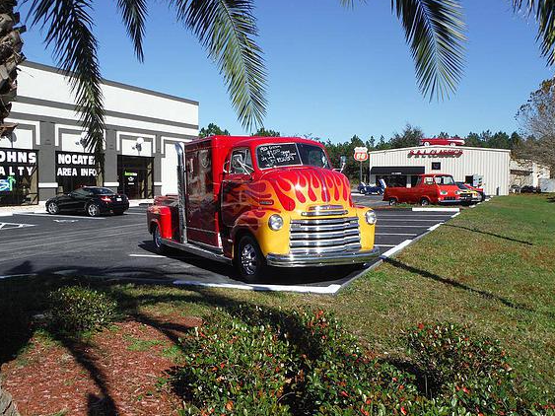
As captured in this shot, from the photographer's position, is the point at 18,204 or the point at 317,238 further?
the point at 18,204

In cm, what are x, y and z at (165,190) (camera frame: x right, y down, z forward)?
(-904, -138, 3966)

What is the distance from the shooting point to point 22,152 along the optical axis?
28619 mm

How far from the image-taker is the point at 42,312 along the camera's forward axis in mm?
5946

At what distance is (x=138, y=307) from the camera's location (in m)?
6.11

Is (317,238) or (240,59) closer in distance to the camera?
(240,59)

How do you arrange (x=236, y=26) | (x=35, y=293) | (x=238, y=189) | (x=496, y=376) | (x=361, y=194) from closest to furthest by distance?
(x=496, y=376) < (x=236, y=26) < (x=35, y=293) < (x=238, y=189) < (x=361, y=194)

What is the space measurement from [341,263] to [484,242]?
258 inches

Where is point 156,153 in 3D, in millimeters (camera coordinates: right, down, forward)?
(-9305, -4195, 37860)

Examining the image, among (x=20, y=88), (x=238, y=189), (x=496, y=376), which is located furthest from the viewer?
(x=20, y=88)

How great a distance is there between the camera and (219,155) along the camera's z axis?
950 cm

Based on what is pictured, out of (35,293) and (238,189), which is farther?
(238,189)

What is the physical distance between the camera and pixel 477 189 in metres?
34.0

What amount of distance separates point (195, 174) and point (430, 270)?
489cm

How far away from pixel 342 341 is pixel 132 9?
5.18 metres

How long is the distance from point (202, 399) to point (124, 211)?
23648mm

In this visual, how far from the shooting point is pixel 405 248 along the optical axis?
11695mm

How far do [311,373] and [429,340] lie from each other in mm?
1061

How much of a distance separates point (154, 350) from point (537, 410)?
10.4 feet

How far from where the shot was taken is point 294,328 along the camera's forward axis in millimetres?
4196

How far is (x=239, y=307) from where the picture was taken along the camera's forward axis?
16.9ft

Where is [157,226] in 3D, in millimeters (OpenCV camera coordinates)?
(-2855, 433, 11698)

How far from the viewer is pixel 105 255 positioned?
447 inches
